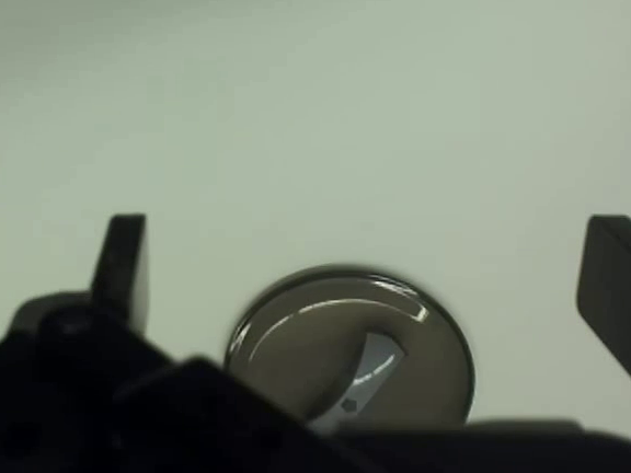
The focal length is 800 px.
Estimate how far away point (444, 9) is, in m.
0.316
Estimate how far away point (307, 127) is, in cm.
33.6
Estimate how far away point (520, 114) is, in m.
0.326
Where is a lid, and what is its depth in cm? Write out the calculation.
Location: (309, 343)
Opposite edges: (224, 352), (467, 342)
Size in the image = sqrt((467 - 224)**2 + (352 - 342)**2) = 243 px
Physical size ~ 10.8 cm
Distance = focal length * physical size / size in the image = 800 * 10.8 / 243 = 35.6 cm
